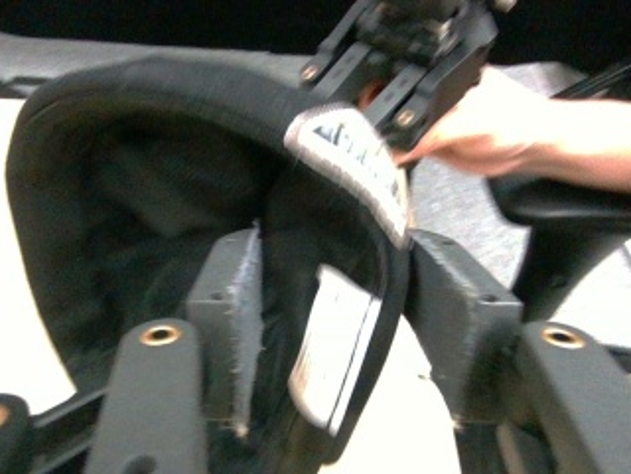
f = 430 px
Give a pixel on a white label, and its distance along the optical axis in mm. Answer: x=326, y=342, 106 millimeters
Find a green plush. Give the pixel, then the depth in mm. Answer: green plush not found
